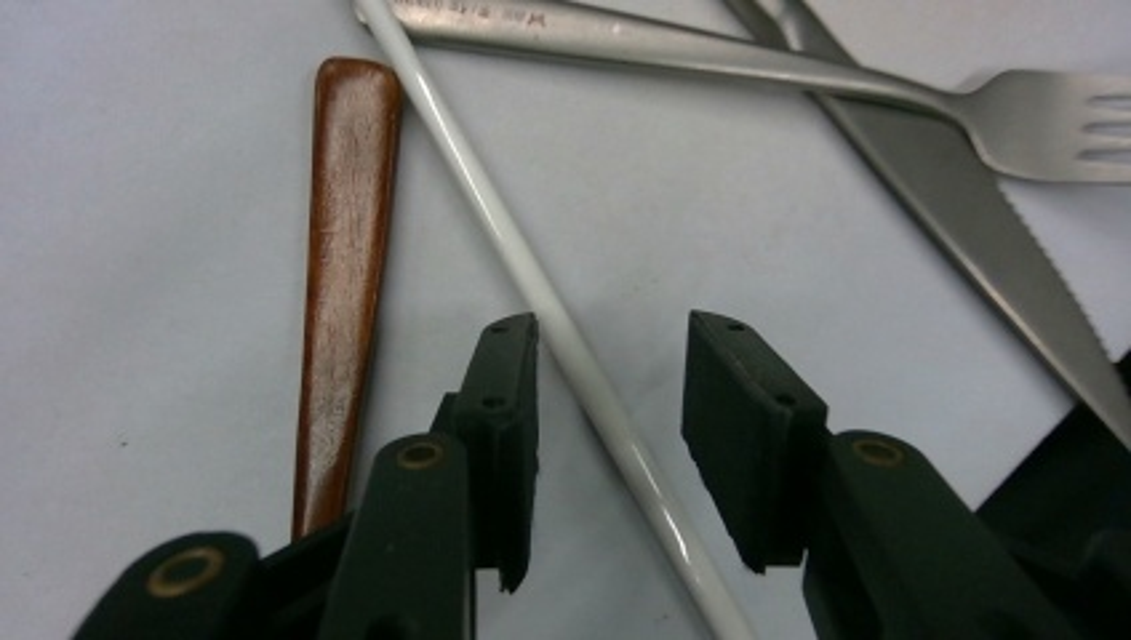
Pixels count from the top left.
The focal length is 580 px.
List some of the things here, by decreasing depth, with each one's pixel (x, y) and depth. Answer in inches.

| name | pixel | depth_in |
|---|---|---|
| silver metal fork | [1036, 126] | 5.1 |
| silver serrated knife | [932, 169] | 5.0 |
| white plastic stick | [582, 372] | 4.8 |
| brown wooden handle | [356, 126] | 4.3 |

